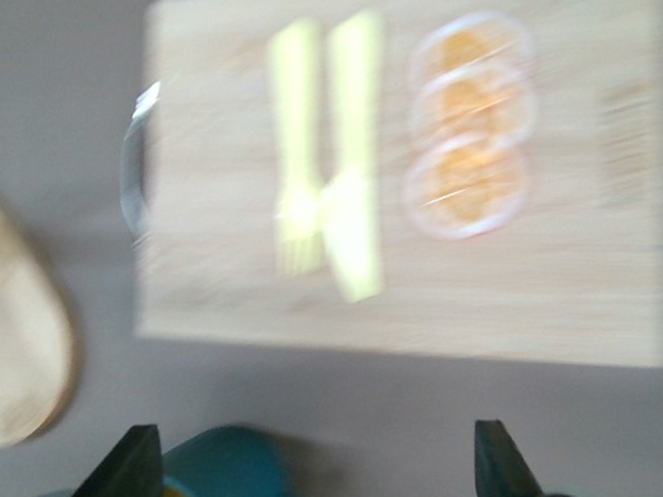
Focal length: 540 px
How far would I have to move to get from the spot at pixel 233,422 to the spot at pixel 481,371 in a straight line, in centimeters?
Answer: 16.6 cm.
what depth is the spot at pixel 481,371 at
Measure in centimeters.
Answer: 31.5 cm.
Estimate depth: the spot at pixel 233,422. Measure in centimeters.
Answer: 36.1 cm.
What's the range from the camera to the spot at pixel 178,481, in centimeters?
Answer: 28.1 cm.
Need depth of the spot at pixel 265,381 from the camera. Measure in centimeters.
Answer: 35.3 cm.
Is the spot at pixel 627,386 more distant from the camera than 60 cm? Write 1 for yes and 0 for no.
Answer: 0
